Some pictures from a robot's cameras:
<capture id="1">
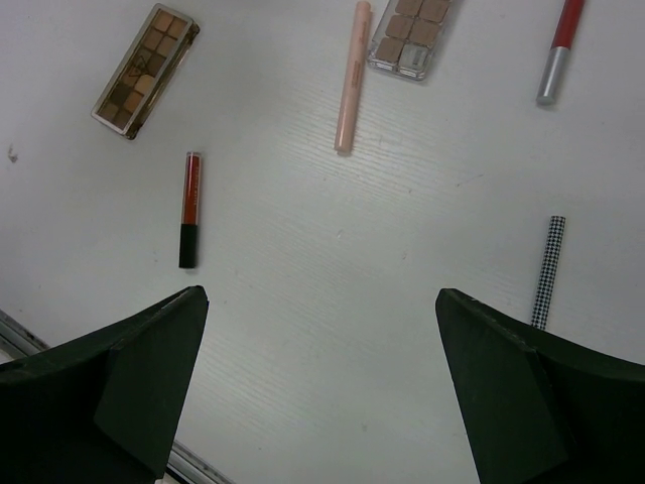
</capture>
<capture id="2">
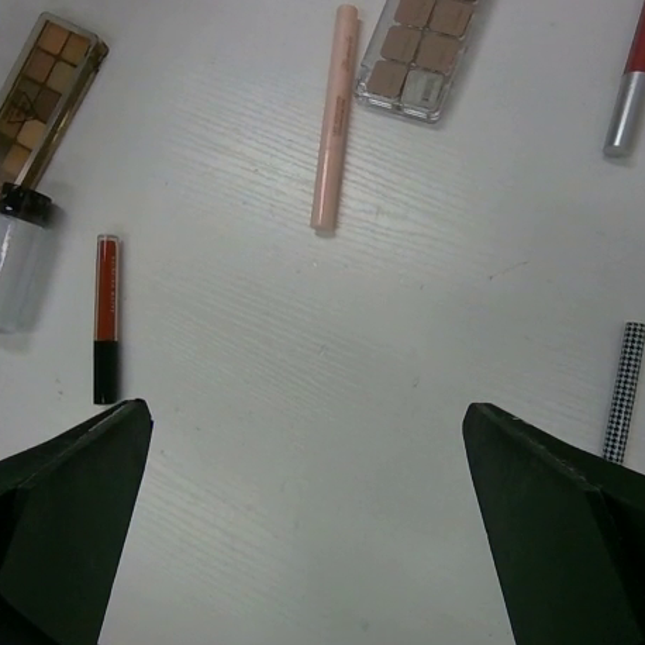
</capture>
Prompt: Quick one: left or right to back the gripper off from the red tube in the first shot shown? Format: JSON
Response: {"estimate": "right"}

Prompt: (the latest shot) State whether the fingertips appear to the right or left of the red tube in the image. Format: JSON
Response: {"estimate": "left"}

